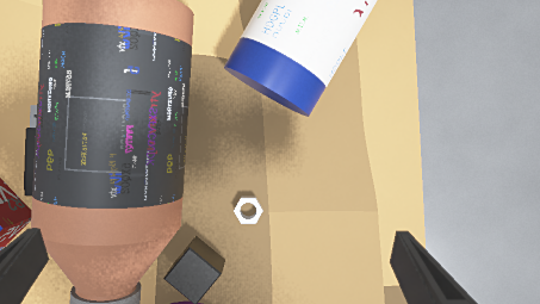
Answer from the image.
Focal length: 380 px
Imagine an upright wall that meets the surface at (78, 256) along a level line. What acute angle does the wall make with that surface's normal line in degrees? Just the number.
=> 34
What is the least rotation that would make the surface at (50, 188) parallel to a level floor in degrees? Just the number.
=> 24
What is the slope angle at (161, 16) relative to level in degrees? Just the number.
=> 49
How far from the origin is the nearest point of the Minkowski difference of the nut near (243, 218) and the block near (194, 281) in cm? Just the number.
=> 2
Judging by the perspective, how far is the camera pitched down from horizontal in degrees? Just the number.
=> 86
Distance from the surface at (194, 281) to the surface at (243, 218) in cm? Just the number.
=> 4
